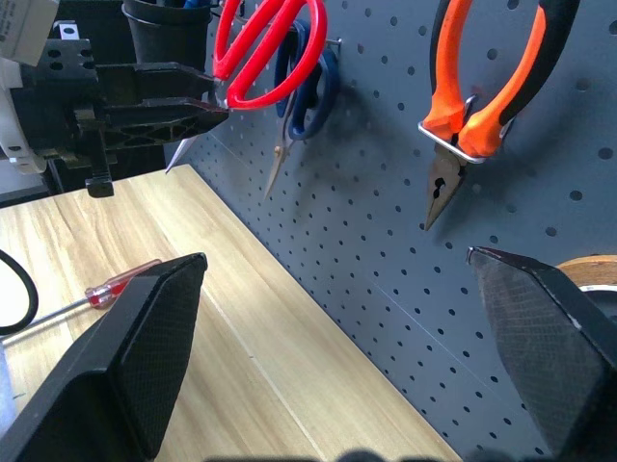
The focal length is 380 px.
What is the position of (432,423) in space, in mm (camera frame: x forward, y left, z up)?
(342, -117, -174)

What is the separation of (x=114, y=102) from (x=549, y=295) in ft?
0.802

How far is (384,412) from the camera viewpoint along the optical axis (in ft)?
1.143

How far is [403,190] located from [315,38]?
120 mm

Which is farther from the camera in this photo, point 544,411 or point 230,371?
point 230,371

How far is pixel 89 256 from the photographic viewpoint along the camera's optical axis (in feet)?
1.518

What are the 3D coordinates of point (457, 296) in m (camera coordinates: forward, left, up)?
(0.270, -0.110, -0.047)

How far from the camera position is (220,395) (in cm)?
34.4

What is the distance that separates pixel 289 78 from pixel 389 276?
180mm

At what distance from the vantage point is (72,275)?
17.12 inches

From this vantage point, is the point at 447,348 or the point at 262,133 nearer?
the point at 447,348

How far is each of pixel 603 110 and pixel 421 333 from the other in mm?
206

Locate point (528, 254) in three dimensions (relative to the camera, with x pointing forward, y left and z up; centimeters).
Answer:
(21.6, -12.9, -1.4)

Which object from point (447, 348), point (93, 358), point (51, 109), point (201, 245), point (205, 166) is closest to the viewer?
point (93, 358)

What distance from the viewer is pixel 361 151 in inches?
11.65

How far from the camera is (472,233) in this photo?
24.1 centimetres

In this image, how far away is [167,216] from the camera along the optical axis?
1.757 feet

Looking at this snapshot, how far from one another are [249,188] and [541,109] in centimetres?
35.4

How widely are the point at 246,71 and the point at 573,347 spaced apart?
209mm

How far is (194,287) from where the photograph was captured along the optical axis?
3.83 inches

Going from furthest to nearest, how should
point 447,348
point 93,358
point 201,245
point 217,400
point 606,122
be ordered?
1. point 201,245
2. point 217,400
3. point 447,348
4. point 606,122
5. point 93,358

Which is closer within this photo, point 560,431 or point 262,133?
point 560,431

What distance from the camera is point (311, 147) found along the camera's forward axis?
1.131ft
